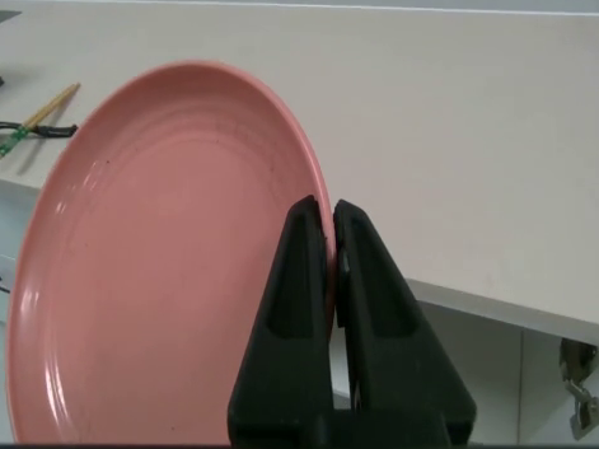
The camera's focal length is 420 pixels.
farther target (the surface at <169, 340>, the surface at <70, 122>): surface at <70, 122>
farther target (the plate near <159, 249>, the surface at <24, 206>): surface at <24, 206>
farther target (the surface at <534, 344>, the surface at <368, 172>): surface at <534, 344>
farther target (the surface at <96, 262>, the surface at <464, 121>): surface at <464, 121>
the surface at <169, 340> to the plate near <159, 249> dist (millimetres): 36
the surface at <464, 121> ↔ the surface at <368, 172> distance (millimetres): 145
